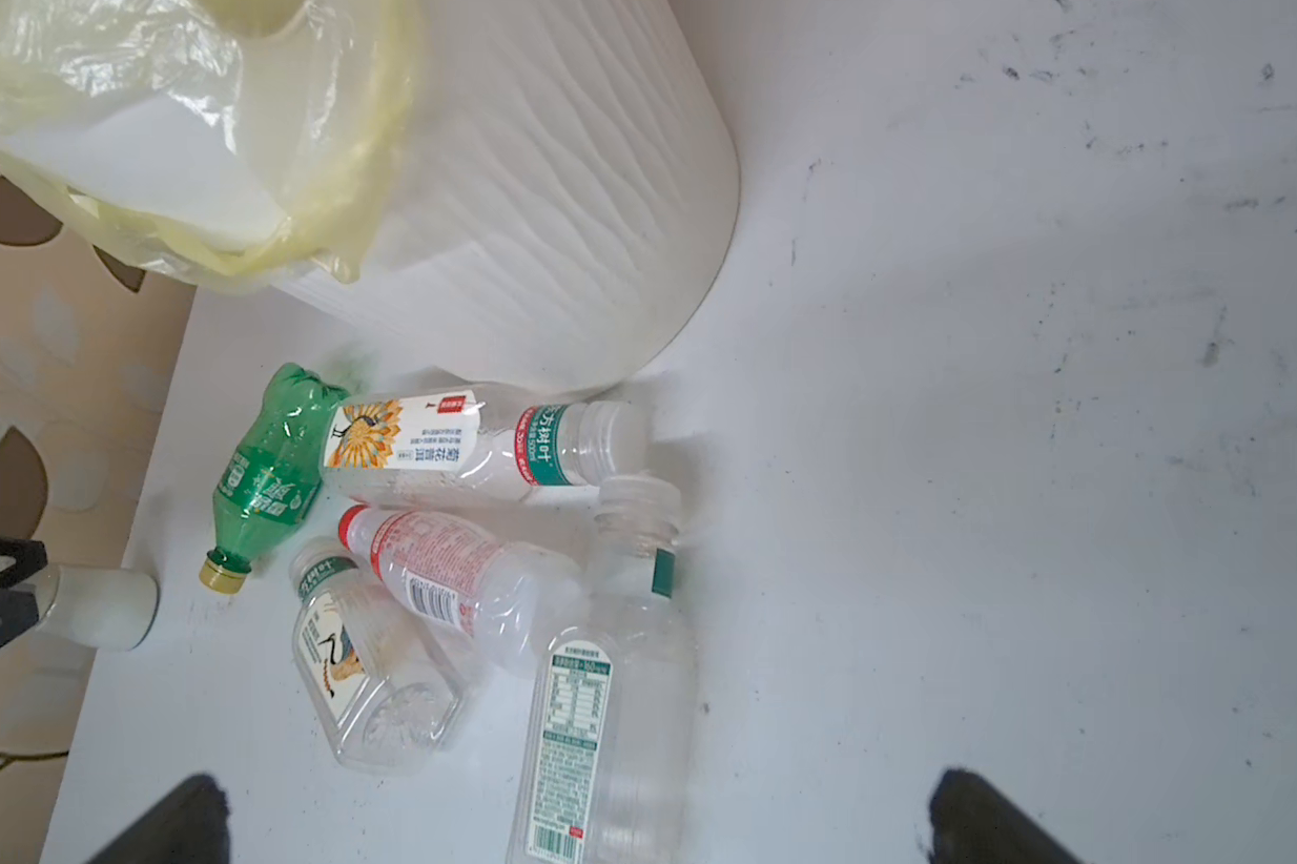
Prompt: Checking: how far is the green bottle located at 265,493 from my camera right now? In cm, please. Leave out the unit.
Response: 49.7

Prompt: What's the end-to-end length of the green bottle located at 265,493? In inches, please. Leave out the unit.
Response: 6.4

